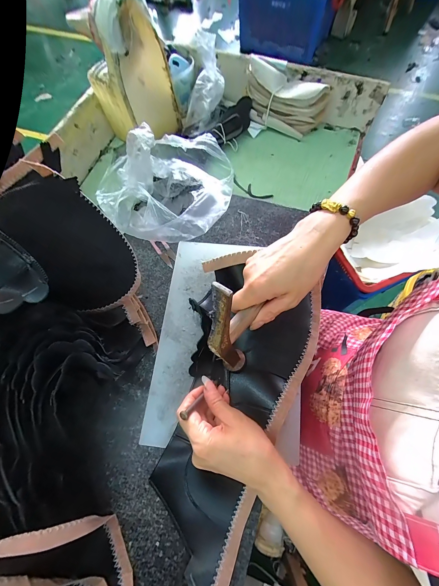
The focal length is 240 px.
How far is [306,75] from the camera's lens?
512 mm

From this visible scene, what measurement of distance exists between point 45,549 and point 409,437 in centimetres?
32.6

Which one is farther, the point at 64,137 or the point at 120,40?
the point at 64,137

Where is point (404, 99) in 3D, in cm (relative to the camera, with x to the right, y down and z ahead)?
(139.6, -143.0, 195.2)

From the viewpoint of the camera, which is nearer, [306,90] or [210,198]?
[210,198]

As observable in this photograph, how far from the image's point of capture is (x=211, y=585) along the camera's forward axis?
0.754 ft

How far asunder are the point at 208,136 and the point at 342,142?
338mm

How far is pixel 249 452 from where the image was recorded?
21.4cm

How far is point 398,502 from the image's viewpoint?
160mm

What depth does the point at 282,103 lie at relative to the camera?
20.32 inches

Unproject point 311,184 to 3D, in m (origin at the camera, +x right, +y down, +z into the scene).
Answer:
(0.190, -0.213, 0.515)

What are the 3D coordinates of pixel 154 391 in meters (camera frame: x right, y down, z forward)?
(-0.086, 0.134, 0.312)

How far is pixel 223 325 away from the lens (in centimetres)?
23.1

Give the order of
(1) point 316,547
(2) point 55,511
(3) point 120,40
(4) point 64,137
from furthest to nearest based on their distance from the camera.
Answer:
(4) point 64,137 → (3) point 120,40 → (2) point 55,511 → (1) point 316,547

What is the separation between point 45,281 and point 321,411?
37.2 cm

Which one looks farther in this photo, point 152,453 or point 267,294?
point 152,453

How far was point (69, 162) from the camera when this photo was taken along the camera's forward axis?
20.19 inches

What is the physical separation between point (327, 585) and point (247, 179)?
0.595 metres

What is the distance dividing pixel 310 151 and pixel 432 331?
481mm

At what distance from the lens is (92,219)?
0.289 metres

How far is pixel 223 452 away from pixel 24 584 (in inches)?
8.81

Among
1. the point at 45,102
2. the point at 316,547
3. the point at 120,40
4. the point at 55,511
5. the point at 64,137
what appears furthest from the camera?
the point at 45,102

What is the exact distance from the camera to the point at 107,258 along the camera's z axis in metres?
0.317
